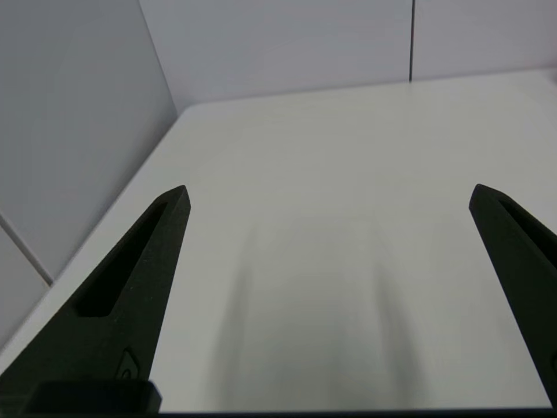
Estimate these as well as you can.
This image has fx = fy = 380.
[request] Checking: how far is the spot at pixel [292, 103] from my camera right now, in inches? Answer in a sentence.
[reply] The distance from the camera to the spot at pixel [292, 103] is 23.5 inches.
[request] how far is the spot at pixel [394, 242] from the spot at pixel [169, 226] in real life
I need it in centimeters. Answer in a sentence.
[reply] distance from the spot at pixel [169, 226] to the spot at pixel [394, 242] is roughly 24.2 centimeters
